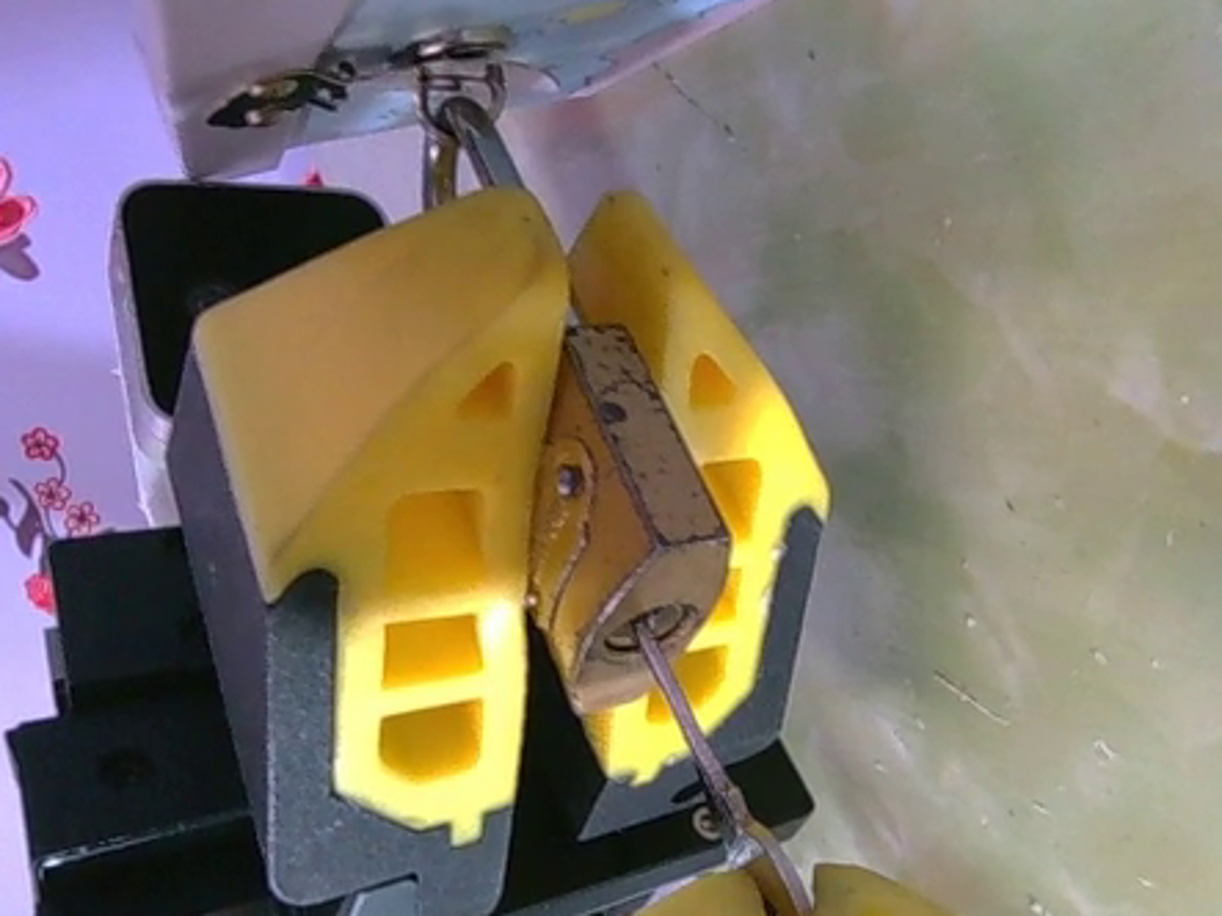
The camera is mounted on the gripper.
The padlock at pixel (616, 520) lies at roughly 9.2 cm from the camera.
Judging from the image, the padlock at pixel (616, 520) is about 3.7 cm long.
